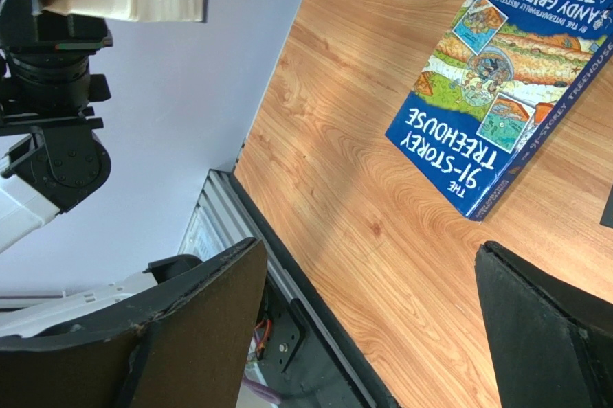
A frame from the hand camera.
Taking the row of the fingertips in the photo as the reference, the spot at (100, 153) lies above it.
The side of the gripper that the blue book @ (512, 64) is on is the right.
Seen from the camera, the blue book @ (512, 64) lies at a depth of 35.4 centimeters.
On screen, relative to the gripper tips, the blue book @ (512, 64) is higher.
